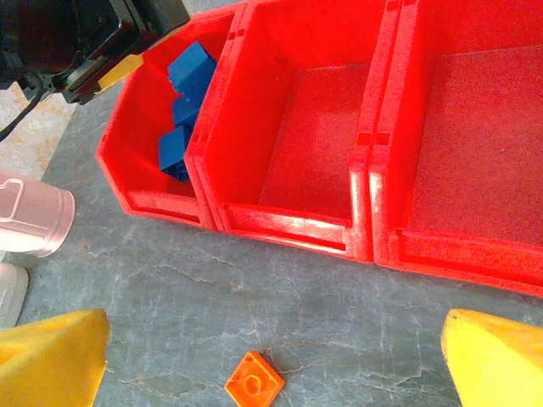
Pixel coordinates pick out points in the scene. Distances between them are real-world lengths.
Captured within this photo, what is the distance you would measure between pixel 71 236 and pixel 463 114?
0.43 meters

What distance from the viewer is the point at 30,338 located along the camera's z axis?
2.84 inches

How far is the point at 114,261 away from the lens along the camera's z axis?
0.35 m

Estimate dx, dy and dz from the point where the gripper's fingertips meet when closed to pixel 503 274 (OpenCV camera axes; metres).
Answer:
(0.113, 0.001, 0.070)

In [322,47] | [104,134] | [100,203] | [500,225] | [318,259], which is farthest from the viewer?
[100,203]

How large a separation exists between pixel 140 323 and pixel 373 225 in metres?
0.24

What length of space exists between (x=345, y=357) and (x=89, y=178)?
1.246 ft

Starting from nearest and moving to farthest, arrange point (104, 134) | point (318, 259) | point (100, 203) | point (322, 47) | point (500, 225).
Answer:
1. point (500, 225)
2. point (318, 259)
3. point (322, 47)
4. point (104, 134)
5. point (100, 203)

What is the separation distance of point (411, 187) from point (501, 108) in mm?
81

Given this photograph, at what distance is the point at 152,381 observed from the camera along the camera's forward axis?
280 millimetres

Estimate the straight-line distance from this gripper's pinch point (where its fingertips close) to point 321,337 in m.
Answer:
0.15

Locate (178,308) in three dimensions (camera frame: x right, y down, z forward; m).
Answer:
(-0.085, 0.095, 0.293)

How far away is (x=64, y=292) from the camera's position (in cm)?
37.5

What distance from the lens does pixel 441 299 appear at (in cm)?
20.2

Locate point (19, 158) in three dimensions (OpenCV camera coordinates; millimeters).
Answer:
(-409, -67, 527)

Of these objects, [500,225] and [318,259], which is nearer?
[500,225]

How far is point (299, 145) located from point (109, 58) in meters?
0.15

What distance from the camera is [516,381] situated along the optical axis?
0.07 metres

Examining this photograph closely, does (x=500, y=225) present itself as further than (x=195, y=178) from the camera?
No

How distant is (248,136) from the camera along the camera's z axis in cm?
26.2

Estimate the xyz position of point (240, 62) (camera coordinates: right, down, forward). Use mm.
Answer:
(-25, -103, 245)

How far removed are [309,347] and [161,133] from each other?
0.24m

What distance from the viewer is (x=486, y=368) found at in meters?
0.08

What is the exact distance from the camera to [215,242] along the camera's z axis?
0.30 meters

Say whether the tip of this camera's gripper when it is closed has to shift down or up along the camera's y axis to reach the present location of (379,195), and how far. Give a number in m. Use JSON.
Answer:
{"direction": "up", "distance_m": 0.038}

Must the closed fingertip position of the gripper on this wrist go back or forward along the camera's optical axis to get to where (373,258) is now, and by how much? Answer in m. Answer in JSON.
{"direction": "forward", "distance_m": 0.105}
